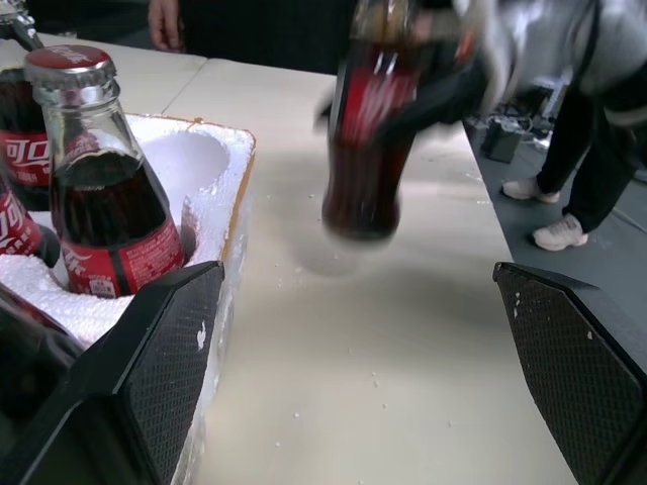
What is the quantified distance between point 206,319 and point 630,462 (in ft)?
0.267

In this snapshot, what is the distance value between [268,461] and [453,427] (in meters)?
0.112

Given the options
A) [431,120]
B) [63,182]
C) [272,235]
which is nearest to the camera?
[63,182]

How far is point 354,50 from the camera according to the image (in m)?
0.213

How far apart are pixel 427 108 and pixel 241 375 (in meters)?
0.194

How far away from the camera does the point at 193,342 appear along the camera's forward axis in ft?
0.268

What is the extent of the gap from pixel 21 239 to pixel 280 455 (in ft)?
0.573

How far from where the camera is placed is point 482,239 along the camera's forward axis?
0.380 m

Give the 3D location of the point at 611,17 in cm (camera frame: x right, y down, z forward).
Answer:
(17.7, -13.9, 24.2)

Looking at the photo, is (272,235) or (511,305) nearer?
(511,305)

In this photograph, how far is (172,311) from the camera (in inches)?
2.81

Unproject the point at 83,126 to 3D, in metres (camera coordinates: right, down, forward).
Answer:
(-0.091, -0.045, 0.149)

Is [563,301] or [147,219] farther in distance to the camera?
[147,219]

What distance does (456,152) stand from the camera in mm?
512

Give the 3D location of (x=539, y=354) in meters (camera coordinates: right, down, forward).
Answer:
(0.045, 0.023, 0.082)

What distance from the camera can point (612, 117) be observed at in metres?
0.311

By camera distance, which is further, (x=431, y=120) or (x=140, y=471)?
(x=431, y=120)

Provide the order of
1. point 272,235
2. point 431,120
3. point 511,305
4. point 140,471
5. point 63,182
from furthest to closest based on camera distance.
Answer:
point 272,235 → point 431,120 → point 63,182 → point 511,305 → point 140,471

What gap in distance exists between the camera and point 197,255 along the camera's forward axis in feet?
0.634

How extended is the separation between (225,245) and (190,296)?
0.417 ft

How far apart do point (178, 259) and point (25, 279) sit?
0.066 meters

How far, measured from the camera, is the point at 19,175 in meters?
0.238

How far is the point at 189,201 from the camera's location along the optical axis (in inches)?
8.70
